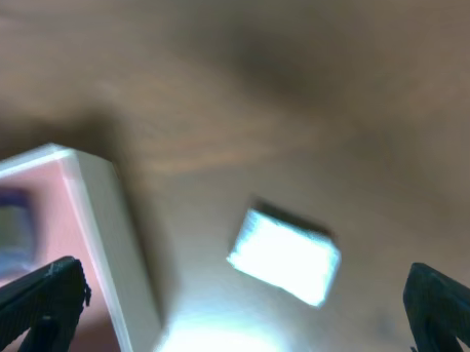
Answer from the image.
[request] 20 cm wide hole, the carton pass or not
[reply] yes
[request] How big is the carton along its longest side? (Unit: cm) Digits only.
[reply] 10.7
